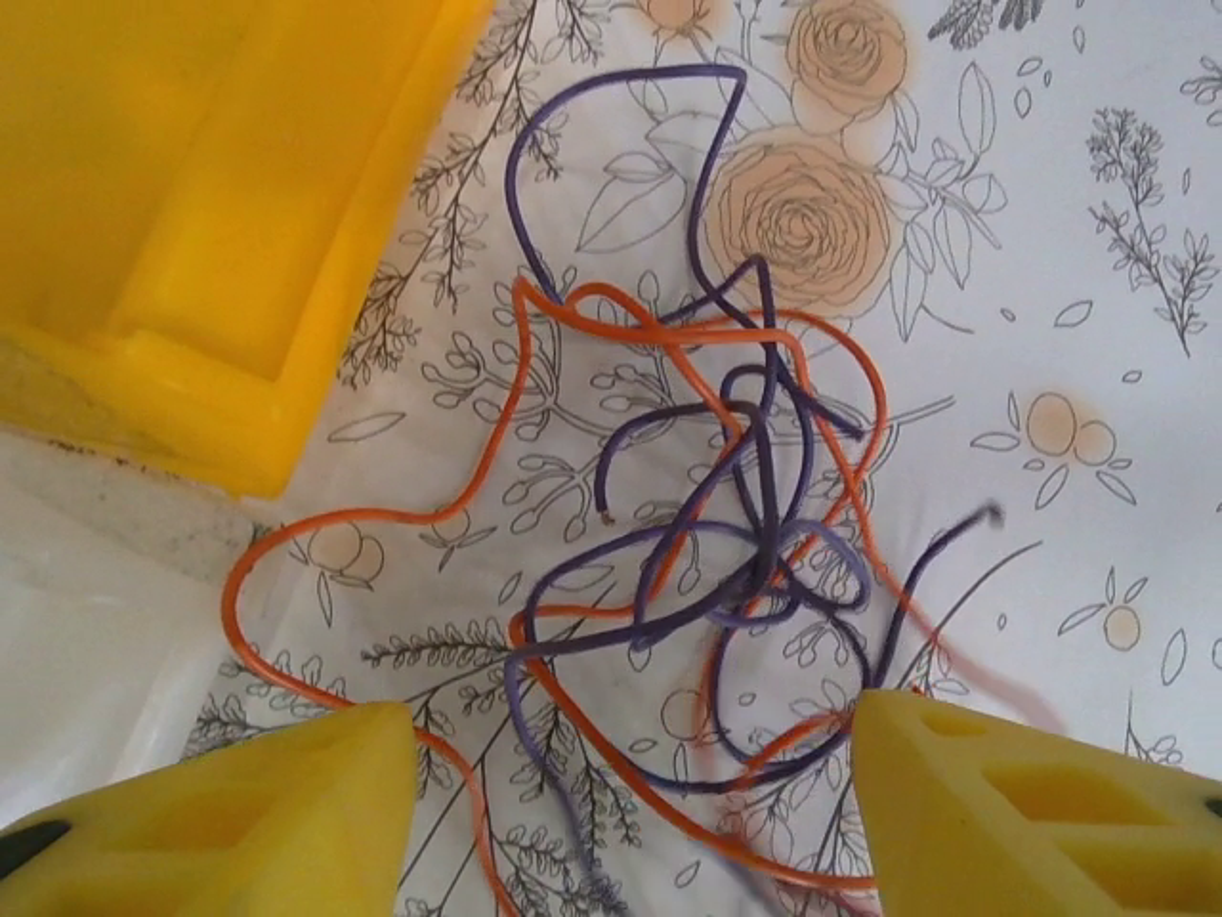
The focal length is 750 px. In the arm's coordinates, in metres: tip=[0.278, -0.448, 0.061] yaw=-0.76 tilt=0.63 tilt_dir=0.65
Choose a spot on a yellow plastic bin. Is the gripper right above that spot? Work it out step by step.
Yellow plastic bin: at (210, 157)
Spot straight below the gripper: (604, 688)
Error right in the image ≈ -0.053 m
Error up in the image ≈ 0.071 m
Image right, in the arm's axes = (cos(yaw), sin(yaw)) = (cos(-0.76), sin(-0.76)) = (0.725, -0.689)
Image up, in the arm's axes = (-sin(yaw), cos(yaw)) = (0.689, 0.725)
Move = error right × image right + error up × image up = -0.053 × (0.725, -0.689) + 0.071 × (0.689, 0.725) = (0.010, 0.088) m
New position = tip + move = (0.278, -0.448) + (0.010, 0.088) = (0.288, -0.360) m
Length of the move = √(0.010² + 0.088²) = 0.089 m
Lined up (within 0.02 m)? 0.089 ≥ 0.02, so no
